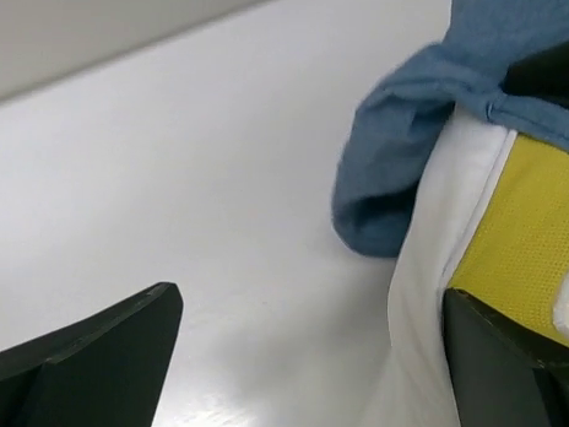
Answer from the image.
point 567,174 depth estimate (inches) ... 6.3
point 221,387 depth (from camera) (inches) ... 15.3
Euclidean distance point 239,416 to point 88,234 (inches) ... 7.9
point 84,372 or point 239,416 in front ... point 84,372
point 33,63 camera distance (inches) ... 18.0
